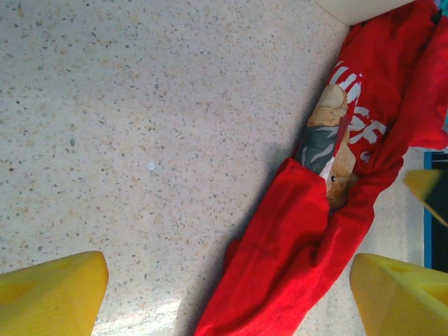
In this image, how far are the gripper's fingertips from the red t-shirt at (x=315, y=231)? Tell me briefly. Answer: Right now, the red t-shirt at (x=315, y=231) is 25.1 cm from the gripper tips.
